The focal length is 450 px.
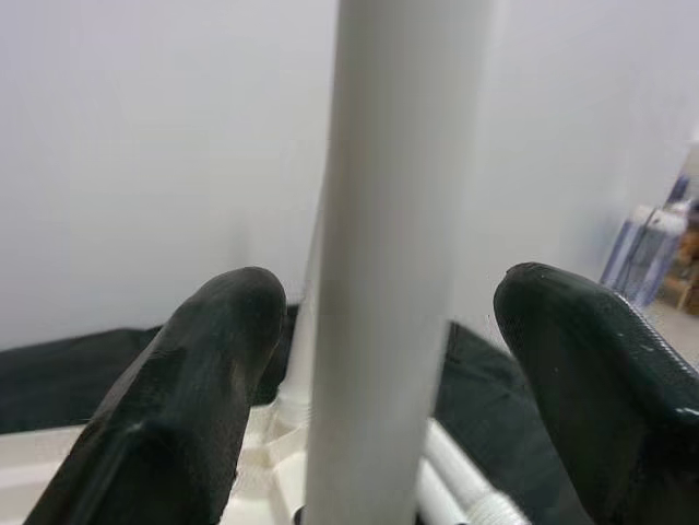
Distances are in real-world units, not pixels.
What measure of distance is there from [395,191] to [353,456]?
60mm

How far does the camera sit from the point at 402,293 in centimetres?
9.0

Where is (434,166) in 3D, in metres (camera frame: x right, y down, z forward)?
(0.015, -0.018, 0.085)

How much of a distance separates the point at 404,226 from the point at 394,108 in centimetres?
2.2

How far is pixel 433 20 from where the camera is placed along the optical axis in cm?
7.7

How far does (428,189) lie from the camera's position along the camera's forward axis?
0.282 ft

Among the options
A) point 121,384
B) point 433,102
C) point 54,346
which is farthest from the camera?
point 54,346

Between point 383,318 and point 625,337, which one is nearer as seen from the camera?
point 625,337

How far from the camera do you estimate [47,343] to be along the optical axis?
496mm

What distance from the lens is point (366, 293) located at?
0.090 meters

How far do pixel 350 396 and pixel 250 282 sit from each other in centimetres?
3.3

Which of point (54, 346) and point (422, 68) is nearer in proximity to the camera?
point (422, 68)

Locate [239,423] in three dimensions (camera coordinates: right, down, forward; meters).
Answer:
(-0.020, 0.028, 0.076)

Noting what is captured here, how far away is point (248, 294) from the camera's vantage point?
87 mm

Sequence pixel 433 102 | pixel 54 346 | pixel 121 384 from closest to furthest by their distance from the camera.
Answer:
pixel 121 384
pixel 433 102
pixel 54 346

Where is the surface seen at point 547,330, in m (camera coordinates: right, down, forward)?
(0.035, 0.012, 0.078)

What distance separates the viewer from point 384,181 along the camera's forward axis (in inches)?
3.37

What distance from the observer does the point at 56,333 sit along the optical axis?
0.496 m

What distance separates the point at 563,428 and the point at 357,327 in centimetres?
4.2

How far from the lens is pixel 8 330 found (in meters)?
0.466

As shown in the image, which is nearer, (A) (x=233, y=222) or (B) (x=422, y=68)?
(B) (x=422, y=68)

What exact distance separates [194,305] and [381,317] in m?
0.036

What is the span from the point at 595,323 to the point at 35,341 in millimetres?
578
